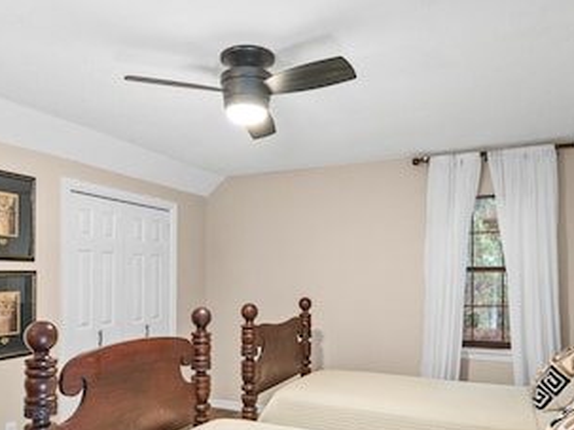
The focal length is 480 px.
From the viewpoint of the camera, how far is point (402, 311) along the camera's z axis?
409 centimetres

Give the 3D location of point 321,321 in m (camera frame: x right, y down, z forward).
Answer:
(0.30, 1.00, 4.37)

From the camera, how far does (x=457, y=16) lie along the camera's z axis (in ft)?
6.68

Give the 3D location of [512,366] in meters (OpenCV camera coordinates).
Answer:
(1.72, 1.19, 3.69)

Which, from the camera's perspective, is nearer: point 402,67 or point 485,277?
point 402,67

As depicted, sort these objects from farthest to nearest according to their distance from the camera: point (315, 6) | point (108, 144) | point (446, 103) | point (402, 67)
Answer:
point (108, 144) > point (446, 103) > point (402, 67) > point (315, 6)

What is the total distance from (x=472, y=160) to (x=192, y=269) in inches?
108

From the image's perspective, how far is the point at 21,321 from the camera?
10.1ft

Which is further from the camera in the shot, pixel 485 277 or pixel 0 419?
pixel 485 277

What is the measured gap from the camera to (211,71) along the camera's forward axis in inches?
97.3

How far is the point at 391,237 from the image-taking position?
4.21 m

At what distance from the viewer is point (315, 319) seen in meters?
4.41

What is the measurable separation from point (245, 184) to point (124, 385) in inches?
127

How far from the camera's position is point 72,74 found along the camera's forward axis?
8.28 feet

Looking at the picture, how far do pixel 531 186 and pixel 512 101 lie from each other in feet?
3.40

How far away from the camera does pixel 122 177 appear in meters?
4.01

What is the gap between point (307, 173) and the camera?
4624 mm

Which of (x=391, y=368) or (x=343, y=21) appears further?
(x=391, y=368)

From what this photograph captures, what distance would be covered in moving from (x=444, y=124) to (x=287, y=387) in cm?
205

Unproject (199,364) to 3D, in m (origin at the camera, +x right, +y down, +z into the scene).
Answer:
(-0.42, 0.72, 2.20)

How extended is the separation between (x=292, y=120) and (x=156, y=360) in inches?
74.1

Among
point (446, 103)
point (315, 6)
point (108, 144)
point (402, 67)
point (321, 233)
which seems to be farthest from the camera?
point (321, 233)

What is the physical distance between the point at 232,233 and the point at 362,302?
4.97 ft
